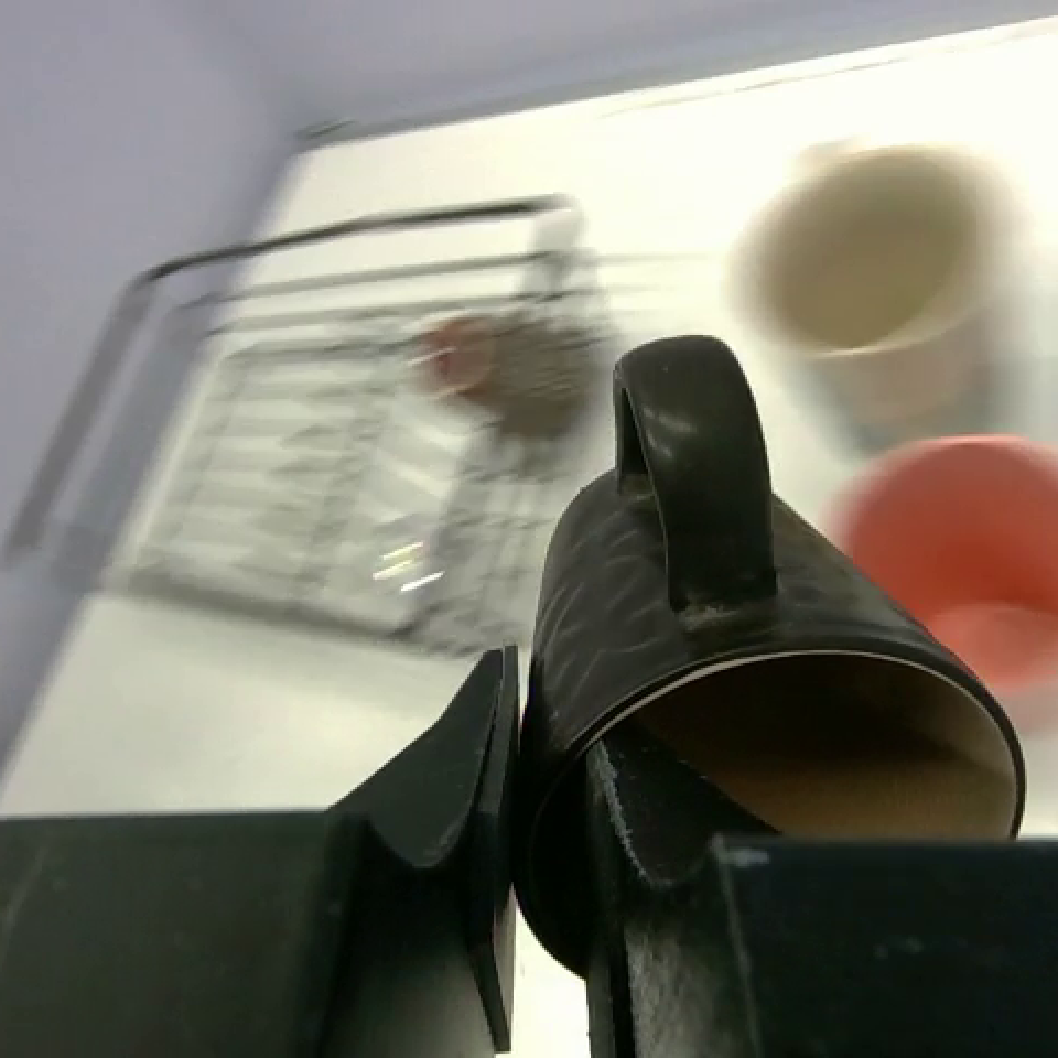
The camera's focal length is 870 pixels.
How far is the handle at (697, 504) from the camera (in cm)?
11.5
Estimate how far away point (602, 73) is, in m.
0.659
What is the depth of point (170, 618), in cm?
68.8
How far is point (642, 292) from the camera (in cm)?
55.0
